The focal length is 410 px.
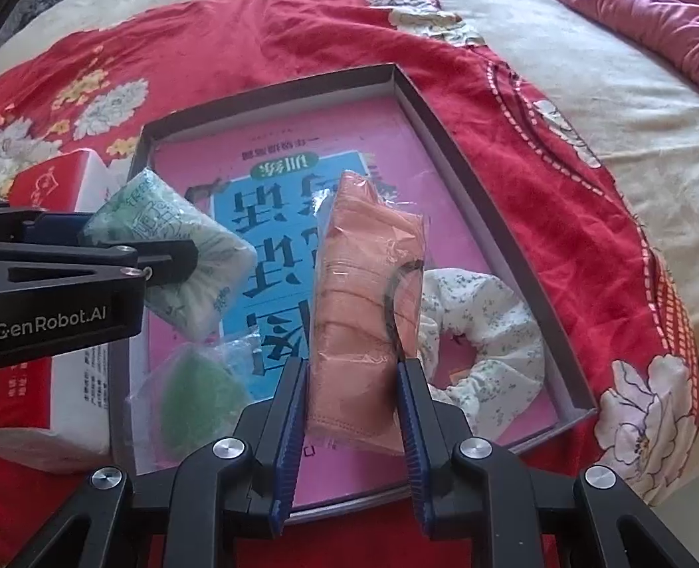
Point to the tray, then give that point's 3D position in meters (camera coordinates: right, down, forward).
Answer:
(505,235), at (0.088, -0.027, 0.218)

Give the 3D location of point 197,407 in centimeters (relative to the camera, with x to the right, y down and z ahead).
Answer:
(-6.9, 5.6, 17.2)

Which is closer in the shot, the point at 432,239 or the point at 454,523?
the point at 454,523

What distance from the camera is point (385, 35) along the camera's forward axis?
36.5cm

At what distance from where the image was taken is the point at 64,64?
0.465 m

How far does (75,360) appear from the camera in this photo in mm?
160

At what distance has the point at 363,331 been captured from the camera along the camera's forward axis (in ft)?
0.433

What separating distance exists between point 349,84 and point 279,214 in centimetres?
14.1

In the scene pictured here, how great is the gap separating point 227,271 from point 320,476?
0.353 ft

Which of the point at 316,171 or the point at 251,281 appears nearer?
the point at 251,281

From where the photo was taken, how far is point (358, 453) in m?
0.189

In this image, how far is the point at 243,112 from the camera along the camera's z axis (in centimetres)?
31.8

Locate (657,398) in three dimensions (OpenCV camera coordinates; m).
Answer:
(0.173, 0.067, 0.177)

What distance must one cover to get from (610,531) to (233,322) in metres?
0.215

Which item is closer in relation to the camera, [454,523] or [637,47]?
[454,523]

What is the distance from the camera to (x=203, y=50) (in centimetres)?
43.2

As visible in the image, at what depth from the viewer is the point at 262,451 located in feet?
0.264

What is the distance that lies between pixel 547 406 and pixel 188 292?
0.184m
